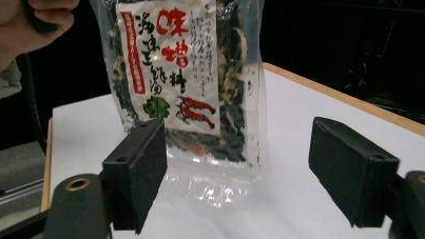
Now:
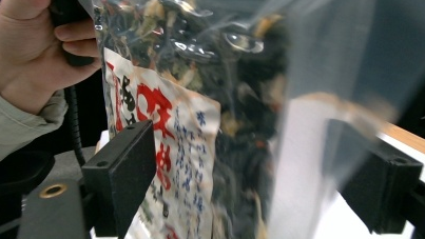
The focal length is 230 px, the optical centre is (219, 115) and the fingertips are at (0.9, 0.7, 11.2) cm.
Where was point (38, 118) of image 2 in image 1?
[2, 80]
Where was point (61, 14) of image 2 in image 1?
out of view
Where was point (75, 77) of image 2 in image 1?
[40, 42]
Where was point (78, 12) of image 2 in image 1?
out of view
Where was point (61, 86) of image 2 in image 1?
[27, 50]
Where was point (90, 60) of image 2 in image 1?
[54, 27]
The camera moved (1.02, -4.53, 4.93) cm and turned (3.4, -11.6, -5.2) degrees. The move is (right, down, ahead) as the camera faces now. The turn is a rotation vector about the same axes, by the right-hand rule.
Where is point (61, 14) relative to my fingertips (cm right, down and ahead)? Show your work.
Same point in image 1: out of view, so can't triangulate
Estimated depth ≈ 19.7 cm
Right of the camera ≈ -13.6 cm
Down from the camera ≈ -8.8 cm
From the fingertips = (right, down, depth) - fingertips = (-13.6, -8.8, 19.7) - (0.9, 0.7, 11.2) = (-14.5, -9.5, 8.5) cm
Between the fingers? no
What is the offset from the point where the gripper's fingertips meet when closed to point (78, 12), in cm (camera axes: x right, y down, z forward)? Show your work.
Same point in image 1: out of view, so can't triangulate
Estimated depth ≈ 20.2 cm
Right of the camera ≈ -12.5 cm
Down from the camera ≈ -9.2 cm
From the fingertips = (right, down, depth) - fingertips = (-12.5, -9.2, 20.2) - (0.9, 0.7, 11.2) = (-13.4, -9.9, 9.0) cm
Between the fingers? no
